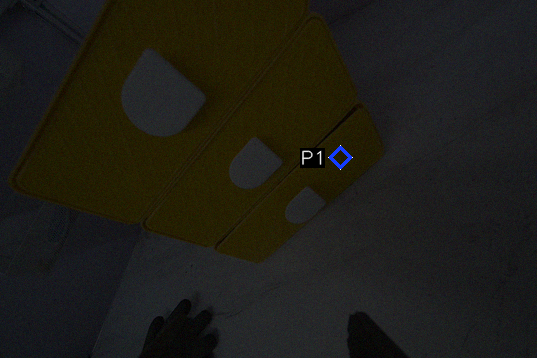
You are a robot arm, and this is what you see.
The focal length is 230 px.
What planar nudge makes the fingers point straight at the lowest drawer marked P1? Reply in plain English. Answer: In the plane normal to the approach direction, the tool must move to align with the lowest drawer marked P1 by 0.064 m right and 0.026 m up.
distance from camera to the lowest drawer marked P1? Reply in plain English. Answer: The distance between the lens and the lowest drawer marked P1 is 0.206 m.
